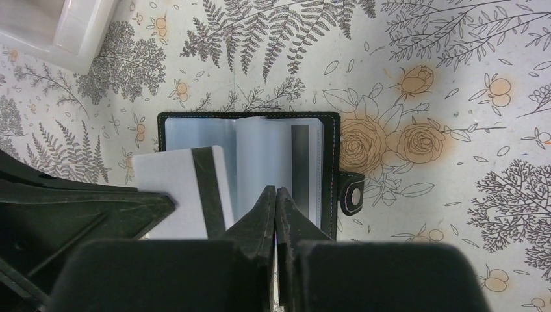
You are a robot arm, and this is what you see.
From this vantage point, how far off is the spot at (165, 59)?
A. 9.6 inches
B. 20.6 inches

A. 9.6 inches

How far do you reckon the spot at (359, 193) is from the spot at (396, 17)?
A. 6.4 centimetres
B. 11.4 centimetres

B. 11.4 centimetres

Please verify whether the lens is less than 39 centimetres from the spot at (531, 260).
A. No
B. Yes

B. Yes

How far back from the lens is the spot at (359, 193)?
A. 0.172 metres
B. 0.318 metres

A. 0.172 metres

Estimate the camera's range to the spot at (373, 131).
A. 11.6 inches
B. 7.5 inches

B. 7.5 inches

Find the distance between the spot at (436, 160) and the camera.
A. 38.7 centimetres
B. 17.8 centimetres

B. 17.8 centimetres

